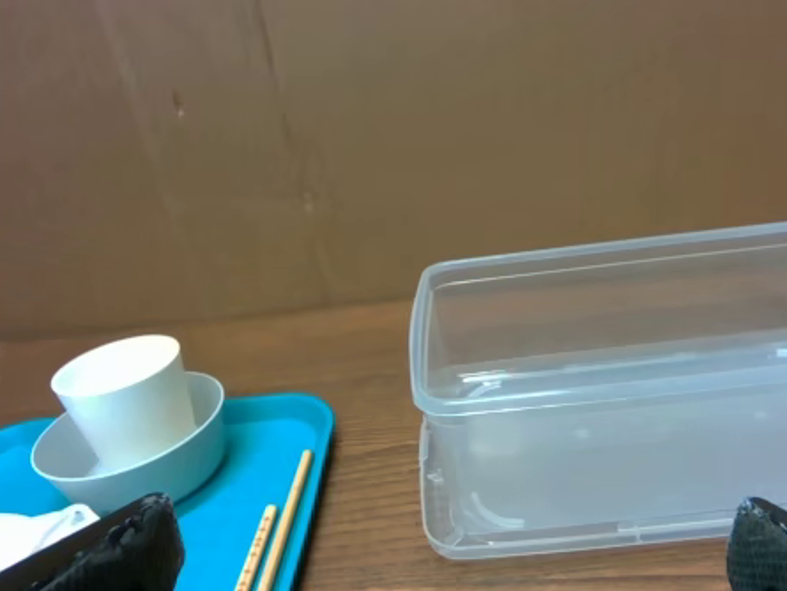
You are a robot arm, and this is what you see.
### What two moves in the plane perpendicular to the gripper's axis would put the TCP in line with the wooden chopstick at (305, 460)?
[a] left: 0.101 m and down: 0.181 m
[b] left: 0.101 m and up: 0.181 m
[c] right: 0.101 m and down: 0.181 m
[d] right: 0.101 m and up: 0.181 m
a

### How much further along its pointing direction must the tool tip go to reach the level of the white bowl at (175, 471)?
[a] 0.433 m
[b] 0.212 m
b

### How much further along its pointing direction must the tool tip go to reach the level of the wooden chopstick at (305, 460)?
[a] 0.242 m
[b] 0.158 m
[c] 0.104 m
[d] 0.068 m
a

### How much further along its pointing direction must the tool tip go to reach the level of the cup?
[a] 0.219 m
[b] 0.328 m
a

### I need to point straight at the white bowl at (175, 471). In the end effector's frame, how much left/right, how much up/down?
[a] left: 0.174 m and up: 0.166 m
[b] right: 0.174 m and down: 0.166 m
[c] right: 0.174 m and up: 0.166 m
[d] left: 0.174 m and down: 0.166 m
d

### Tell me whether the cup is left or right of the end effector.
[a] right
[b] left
b

